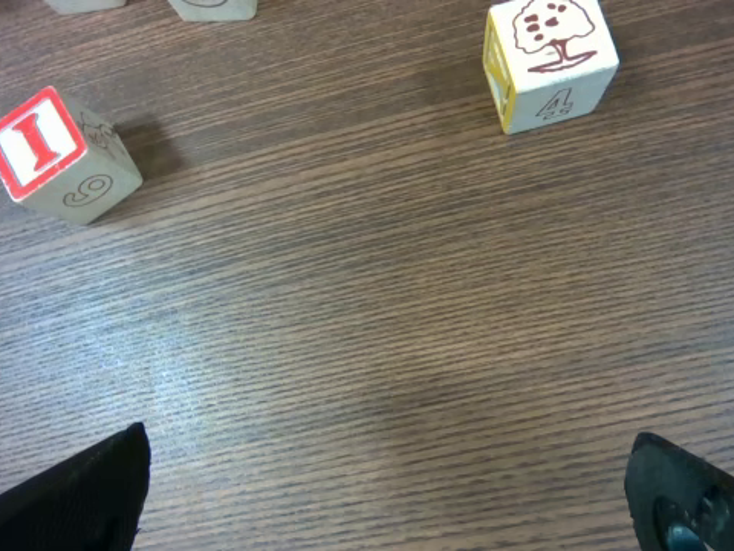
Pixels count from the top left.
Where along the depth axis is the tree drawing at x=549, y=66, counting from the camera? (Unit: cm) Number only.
14.0
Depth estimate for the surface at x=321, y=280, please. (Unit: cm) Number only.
17.2
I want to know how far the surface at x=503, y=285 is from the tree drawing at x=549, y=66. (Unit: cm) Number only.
6.7
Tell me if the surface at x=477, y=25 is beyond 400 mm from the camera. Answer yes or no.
no
